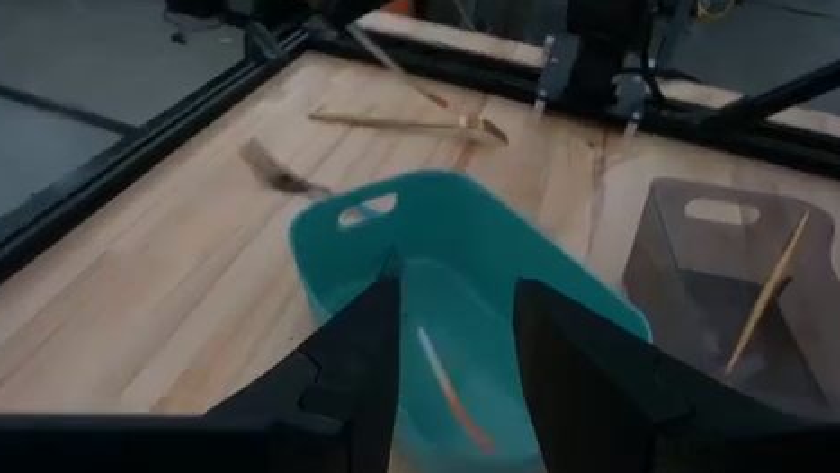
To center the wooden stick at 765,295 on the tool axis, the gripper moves 23.4 cm right and 13.8 cm down.
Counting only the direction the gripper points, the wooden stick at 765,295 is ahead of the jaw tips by 26.0 cm.
